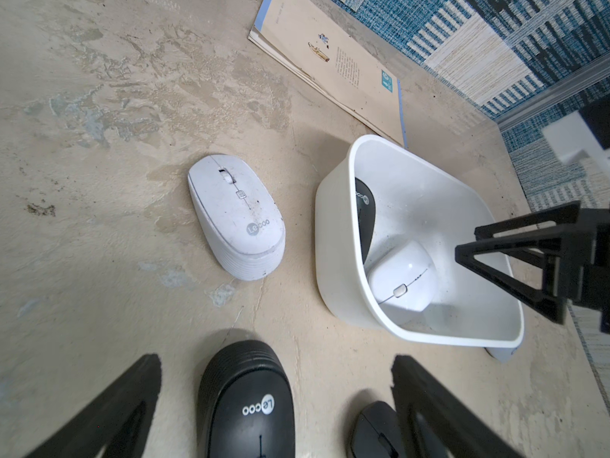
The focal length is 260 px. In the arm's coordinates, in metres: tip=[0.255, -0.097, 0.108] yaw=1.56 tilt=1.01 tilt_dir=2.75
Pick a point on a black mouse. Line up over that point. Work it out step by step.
Black mouse: at (244, 396)
Spot straight below the gripper: (215, 361)
Error right in the image ≈ 0.014 m
Error up in the image ≈ -0.017 m
Image right, in the arm's axes = (cos(yaw), sin(yaw)) = (cos(1.56), sin(1.56)) = (0.011, 1.000)
Image up, in the arm's axes = (-sin(yaw), cos(yaw)) = (-1.000, 0.011)
Move = error right · image right + error up · image up = 0.014 · (0.011, 1.000) + (-0.017) · (-1.000, 0.011) = (0.017, 0.014) m
New position = tip + move = (0.255, -0.097) + (0.017, 0.014) = (0.272, -0.083) m
Distance to move = √(0.017² + 0.014²) = 0.022 m
Lined up before the move (within 0.02 m)? 0.022 ≥ 0.02, so no
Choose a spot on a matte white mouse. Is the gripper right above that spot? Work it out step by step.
Matte white mouse: at (241, 221)
Spot straight below the gripper: (215, 361)
Error right in the image ≈ 0.005 m
Error up in the image ≈ 0.083 m
Image right, in the arm's axes = (cos(yaw), sin(yaw)) = (cos(1.56), sin(1.56)) = (0.011, 1.000)
Image up, in the arm's axes = (-sin(yaw), cos(yaw)) = (-1.000, 0.011)
Move = error right · image right + error up · image up = 0.005 · (0.011, 1.000) + 0.083 · (-1.000, 0.011) = (-0.083, 0.006) m
New position = tip + move = (0.255, -0.097) + (-0.083, 0.006) = (0.172, -0.091) m
Distance to move = √((-0.083)² + 0.006²) = 0.083 m
Lined up (within 0.02 m)? 0.083 ≥ 0.02, so no
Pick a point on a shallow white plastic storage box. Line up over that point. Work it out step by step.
Shallow white plastic storage box: at (429, 207)
Spot straight below the gripper: (215, 361)
Error right in the image ≈ 0.256 m
Error up in the image ≈ 0.159 m
Image right, in the arm's axes = (cos(yaw), sin(yaw)) = (cos(1.56), sin(1.56)) = (0.011, 1.000)
Image up, in the arm's axes = (-sin(yaw), cos(yaw)) = (-1.000, 0.011)
Move = error right · image right + error up · image up = 0.256 · (0.011, 1.000) + 0.159 · (-1.000, 0.011) = (-0.156, 0.258) m
New position = tip + move = (0.255, -0.097) + (-0.156, 0.258) = (0.099, 0.161) m
Distance to move = √((-0.156)² + 0.258²) = 0.301 m
Lined up before the move (within 0.02 m)? 0.301 ≥ 0.02, so no
